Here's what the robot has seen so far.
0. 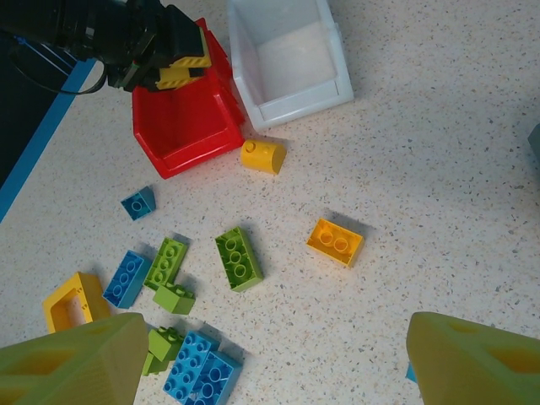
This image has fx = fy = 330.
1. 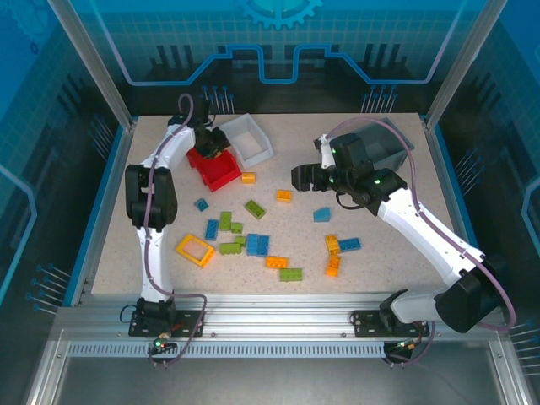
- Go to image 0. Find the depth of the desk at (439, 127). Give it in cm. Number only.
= 34.7
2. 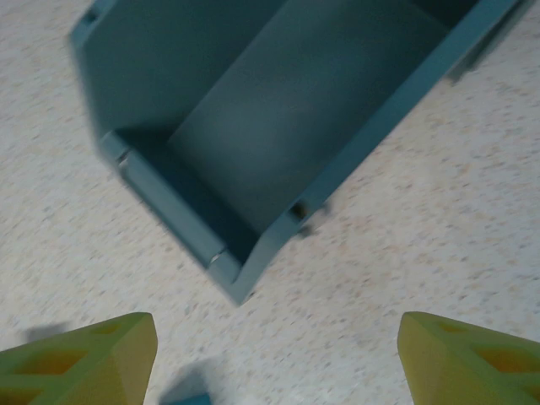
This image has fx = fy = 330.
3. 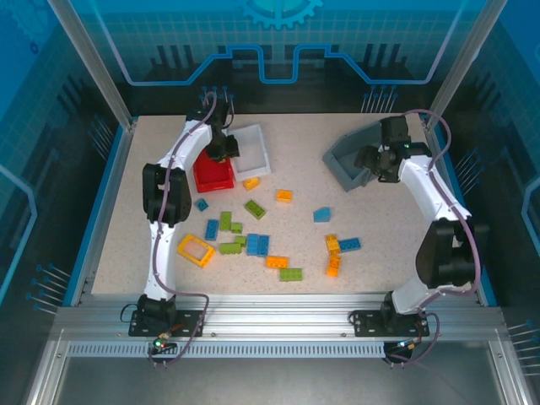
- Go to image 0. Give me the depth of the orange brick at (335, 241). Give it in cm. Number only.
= 32.3
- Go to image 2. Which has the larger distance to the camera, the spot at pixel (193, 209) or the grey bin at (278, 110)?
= grey bin at (278, 110)
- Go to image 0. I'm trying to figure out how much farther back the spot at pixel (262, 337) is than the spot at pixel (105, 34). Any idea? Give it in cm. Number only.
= 4.7
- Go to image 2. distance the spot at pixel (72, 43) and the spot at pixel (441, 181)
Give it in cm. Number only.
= 23.7
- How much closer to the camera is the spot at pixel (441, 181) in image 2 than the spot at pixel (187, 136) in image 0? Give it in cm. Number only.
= 22.7
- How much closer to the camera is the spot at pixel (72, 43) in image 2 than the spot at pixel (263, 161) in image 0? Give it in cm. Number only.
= 21.8
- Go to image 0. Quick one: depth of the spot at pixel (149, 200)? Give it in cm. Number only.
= 44.3
